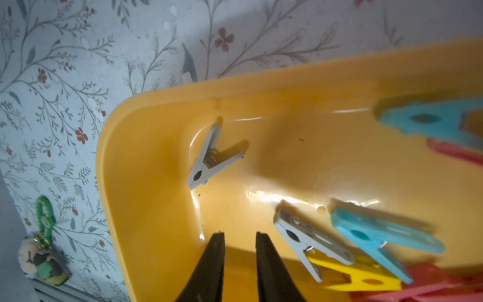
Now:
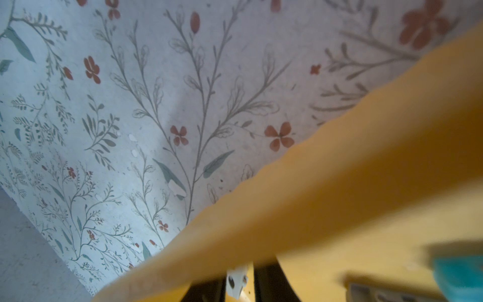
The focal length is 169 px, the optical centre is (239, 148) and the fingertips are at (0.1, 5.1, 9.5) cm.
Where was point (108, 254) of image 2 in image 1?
[54, 108]
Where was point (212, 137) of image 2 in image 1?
[251, 59]
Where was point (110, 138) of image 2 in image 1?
out of view
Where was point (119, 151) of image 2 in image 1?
[149, 13]
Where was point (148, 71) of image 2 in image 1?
out of view
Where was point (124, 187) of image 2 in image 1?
[129, 51]
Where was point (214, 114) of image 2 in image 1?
[266, 43]
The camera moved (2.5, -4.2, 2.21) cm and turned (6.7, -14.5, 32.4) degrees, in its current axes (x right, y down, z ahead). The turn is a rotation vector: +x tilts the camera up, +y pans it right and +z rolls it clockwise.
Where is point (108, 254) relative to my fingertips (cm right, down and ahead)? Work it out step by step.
In image 1: (54, 108)
Lens distortion: small, but non-square pixels can throw off triangulation
Depth ≈ 22.4 cm
Right of the camera ≈ -17.5 cm
Down from the camera ≈ 13.2 cm
From the fingertips = (right, down, depth) - fingertips = (-17.5, 13.2, 22.4) - (0.1, 5.1, 9.5) = (-17.6, 8.1, 12.9) cm
Between the fingers? no
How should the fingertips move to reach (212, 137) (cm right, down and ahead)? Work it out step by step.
In image 1: (251, 59)
Lens distortion: small
Corrected for the turn = (251, 59) rotated by (-6.7, 14.5, -32.4) degrees = (248, 77)
Shift in y = 77 - 137 = -60 px
Pixels from centre = 77 - 148 = -71 px
Depth = (focal length * move down - pixels from centre * move ahead) / shift = (169 * (-4.2) - (-71) * 2.21) / (-60) = (-709.8 - (-156.91)) / (-60) = -552.89 / (-60) = 9.2 cm
Right of the camera = (x - centre x) * depth / focal length = (212 - 239) * 9.2 / 169 = -1.5 cm
Down from the camera = (y - centre y) * depth / focal length = (137 - 148) * 9.2 / 169 = -0.6 cm
From the fingertips = (right, down, depth) - fingertips = (-1.5, -0.6, 9.2) - (0.1, 5.1, 9.5) = (-1.6, -5.7, -0.3) cm
Between the fingers? no
